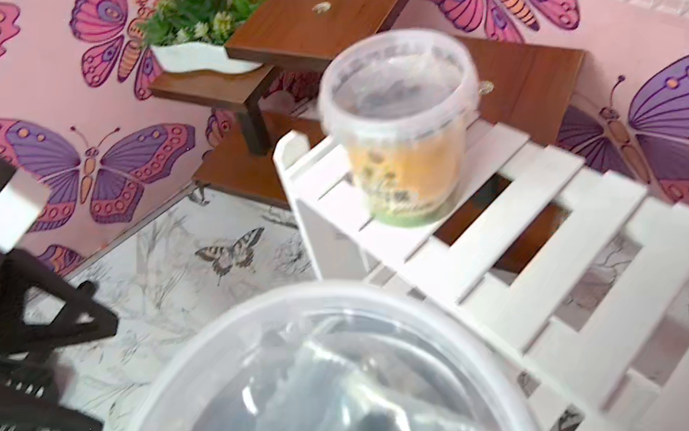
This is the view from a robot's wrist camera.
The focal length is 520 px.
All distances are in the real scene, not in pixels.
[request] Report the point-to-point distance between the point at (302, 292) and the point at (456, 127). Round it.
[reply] 14 cm.
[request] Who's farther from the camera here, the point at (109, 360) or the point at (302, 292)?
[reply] The point at (109, 360).
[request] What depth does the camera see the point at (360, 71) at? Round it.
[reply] 24 cm.
